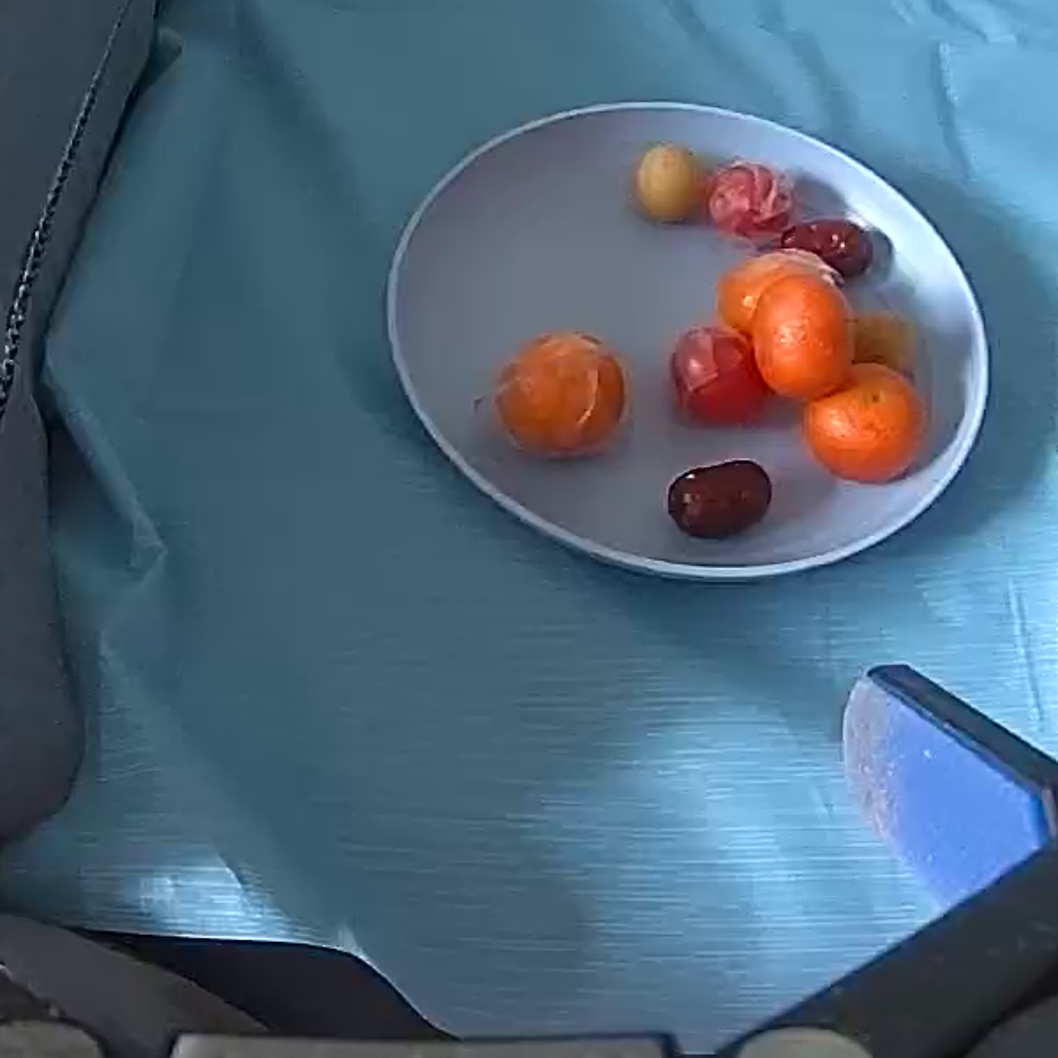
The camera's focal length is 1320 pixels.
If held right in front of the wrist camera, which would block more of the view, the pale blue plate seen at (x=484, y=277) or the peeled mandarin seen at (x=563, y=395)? The pale blue plate.
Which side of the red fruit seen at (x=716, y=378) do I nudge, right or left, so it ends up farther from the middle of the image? Left.
